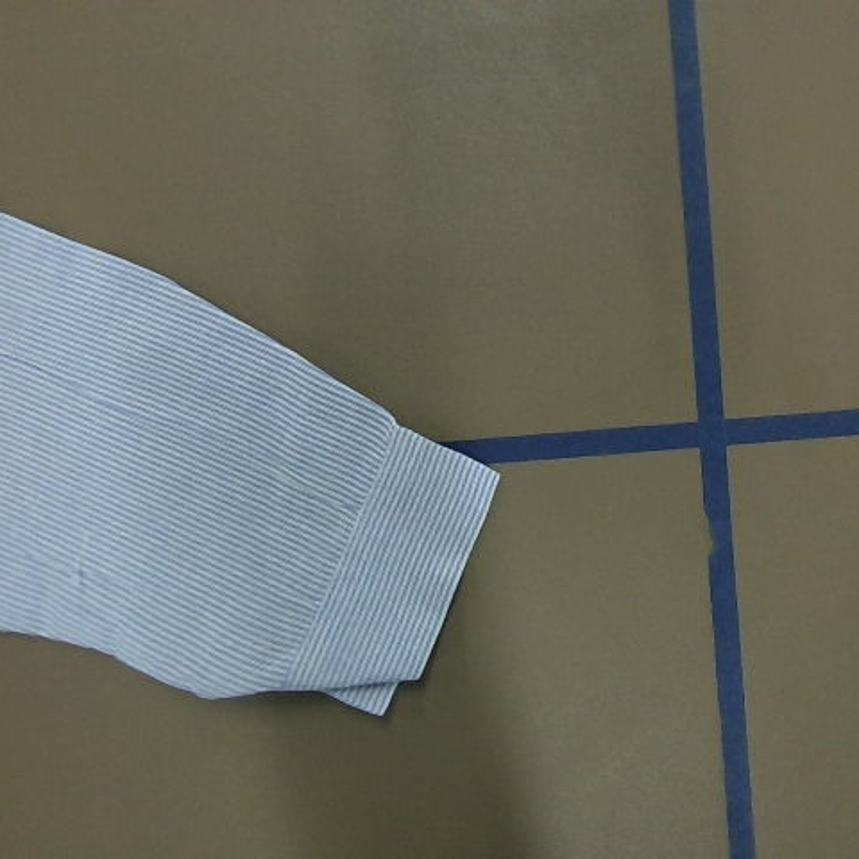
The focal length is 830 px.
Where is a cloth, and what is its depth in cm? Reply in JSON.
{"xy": [187, 505], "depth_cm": 31.7}
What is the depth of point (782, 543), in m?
0.312
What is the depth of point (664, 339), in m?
0.311
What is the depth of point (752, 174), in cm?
30.9
